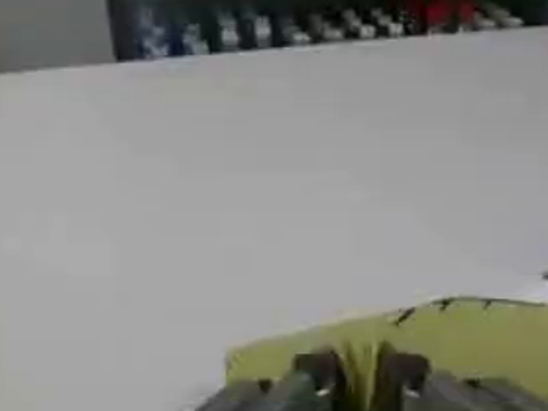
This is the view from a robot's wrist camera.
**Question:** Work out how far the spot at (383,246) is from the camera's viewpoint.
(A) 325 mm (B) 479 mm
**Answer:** A

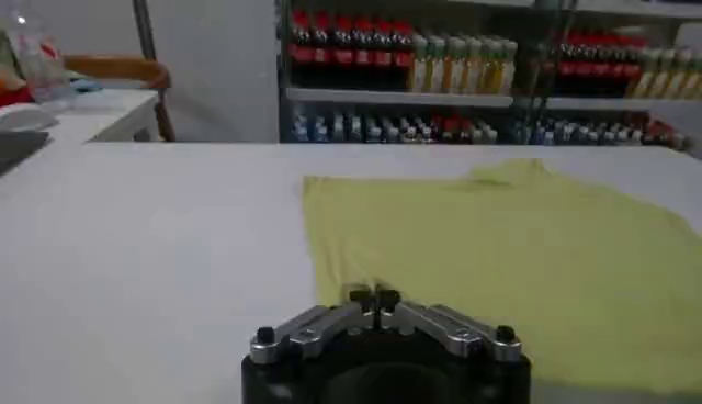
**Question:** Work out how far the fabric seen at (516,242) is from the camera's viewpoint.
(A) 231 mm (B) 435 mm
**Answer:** B

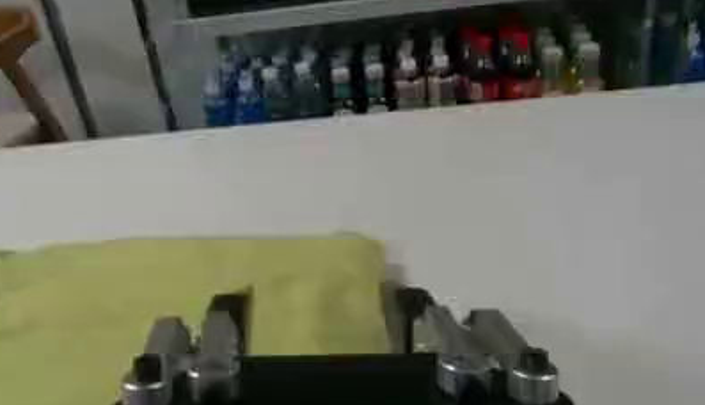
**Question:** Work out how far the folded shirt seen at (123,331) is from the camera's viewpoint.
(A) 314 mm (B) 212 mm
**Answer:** A

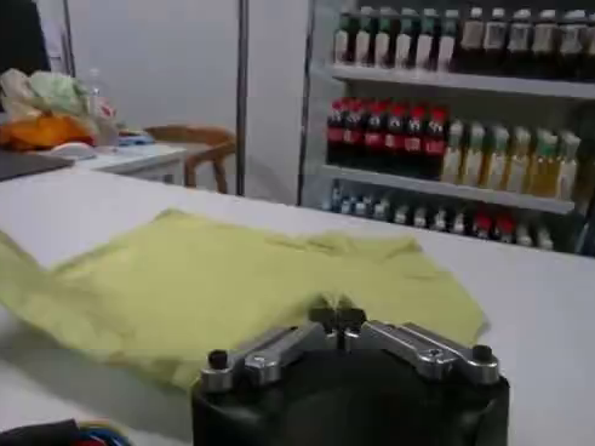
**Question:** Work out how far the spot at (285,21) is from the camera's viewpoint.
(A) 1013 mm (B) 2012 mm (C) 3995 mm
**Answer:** B

